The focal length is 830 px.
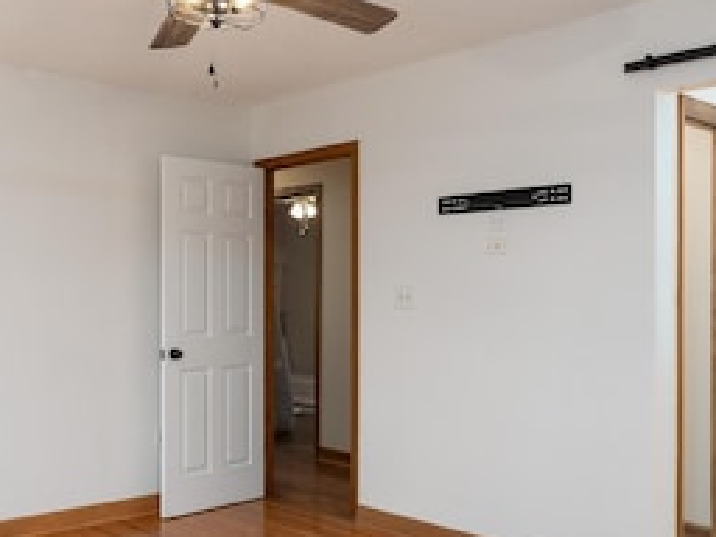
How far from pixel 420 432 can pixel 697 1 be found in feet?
7.57

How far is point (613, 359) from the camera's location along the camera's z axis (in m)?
3.70

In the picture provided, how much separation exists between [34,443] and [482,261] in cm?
250

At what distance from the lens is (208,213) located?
16.2 feet

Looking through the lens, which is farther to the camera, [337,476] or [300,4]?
[337,476]

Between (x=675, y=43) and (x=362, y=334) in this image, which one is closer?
(x=675, y=43)

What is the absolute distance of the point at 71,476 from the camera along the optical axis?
435 centimetres

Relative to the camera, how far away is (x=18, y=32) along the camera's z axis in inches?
143

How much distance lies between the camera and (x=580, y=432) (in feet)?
12.4

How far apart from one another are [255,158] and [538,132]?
2.00 m

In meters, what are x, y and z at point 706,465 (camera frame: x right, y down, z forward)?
(1.72, 1.01, 4.47)

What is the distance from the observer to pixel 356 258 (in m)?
4.76

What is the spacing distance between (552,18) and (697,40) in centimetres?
60

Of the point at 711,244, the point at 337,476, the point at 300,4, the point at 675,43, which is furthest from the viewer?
the point at 337,476

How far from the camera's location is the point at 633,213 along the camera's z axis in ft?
12.0

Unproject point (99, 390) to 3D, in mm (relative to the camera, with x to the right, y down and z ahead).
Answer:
(-1469, 689, 4512)

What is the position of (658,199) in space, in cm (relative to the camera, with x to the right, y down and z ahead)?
(120, -27, 363)

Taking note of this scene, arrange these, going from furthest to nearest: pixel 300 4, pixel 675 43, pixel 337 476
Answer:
pixel 337 476 > pixel 675 43 > pixel 300 4

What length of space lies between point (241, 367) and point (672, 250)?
2570mm

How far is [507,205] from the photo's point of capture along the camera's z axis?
4.06 m

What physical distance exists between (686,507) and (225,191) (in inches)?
121

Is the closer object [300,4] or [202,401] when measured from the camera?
[300,4]

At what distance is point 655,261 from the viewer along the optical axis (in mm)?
3605
